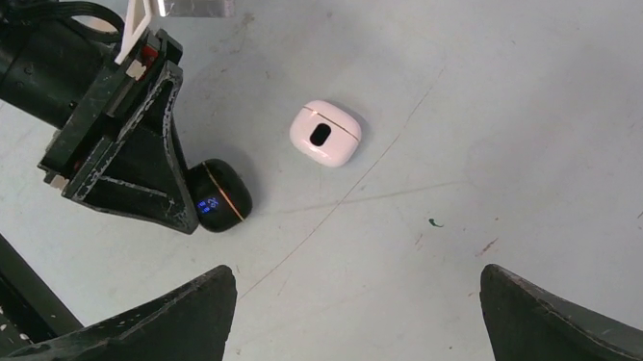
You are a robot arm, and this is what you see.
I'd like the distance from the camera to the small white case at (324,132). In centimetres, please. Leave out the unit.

32.0

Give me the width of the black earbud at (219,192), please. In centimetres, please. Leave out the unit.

3.7

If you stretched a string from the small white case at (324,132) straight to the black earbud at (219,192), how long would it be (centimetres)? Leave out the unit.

9.0

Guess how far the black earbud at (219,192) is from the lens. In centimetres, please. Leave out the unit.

30.0

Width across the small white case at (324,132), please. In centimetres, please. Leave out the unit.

5.2

